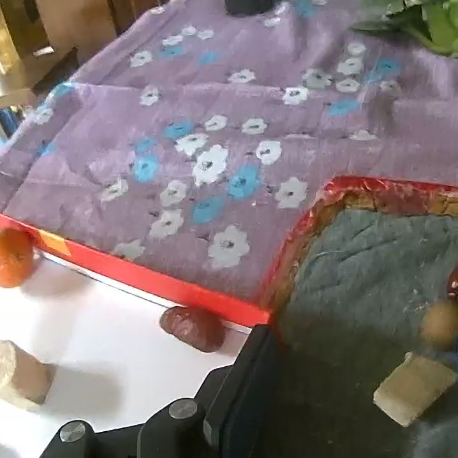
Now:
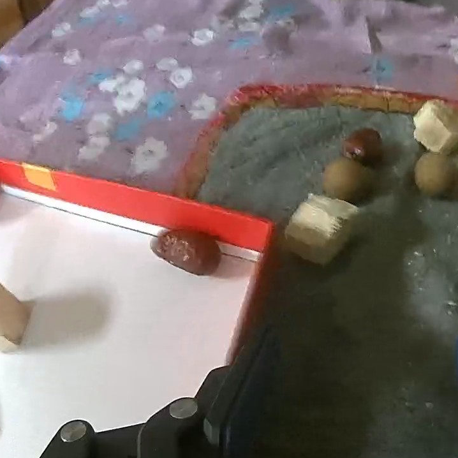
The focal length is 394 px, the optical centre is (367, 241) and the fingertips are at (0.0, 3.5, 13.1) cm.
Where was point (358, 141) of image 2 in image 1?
out of view
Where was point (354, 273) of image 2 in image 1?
[440, 433]
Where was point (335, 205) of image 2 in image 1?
[434, 372]
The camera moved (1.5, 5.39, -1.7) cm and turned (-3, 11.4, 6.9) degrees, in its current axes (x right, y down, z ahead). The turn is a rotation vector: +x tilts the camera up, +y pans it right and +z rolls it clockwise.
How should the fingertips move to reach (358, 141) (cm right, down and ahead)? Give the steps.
In image 1: out of view, so can't triangulate
Depth by eye ≈ 19.1 cm
Right of the camera = (x - centre x) * depth / focal length = (358 - 367) * 19.1 / 394 = -0.4 cm
Down from the camera = (y - centre y) * depth / focal length = (141 - 241) * 19.1 / 394 = -4.8 cm
From the fingertips = (right, down, depth) - fingertips = (-0.4, -4.8, 19.1) - (0.0, 3.5, 13.1) = (-0.4, -8.3, 6.0) cm
Is that point where the fingertips would close? no
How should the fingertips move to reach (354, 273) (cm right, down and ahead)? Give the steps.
In image 1: (440, 433)
Lens distortion: too large to triangulate
Depth by eye ≈ 16.9 cm
Right of the camera = (x - centre x) * depth / focal length = (354 - 367) * 16.9 / 394 = -0.6 cm
Down from the camera = (y - centre y) * depth / focal length = (273 - 241) * 16.9 / 394 = 1.4 cm
From the fingertips = (right, down, depth) - fingertips = (-0.6, 1.4, 16.9) - (0.0, 3.5, 13.1) = (-0.6, -2.1, 3.8) cm
Is that point where the fingertips would close? no
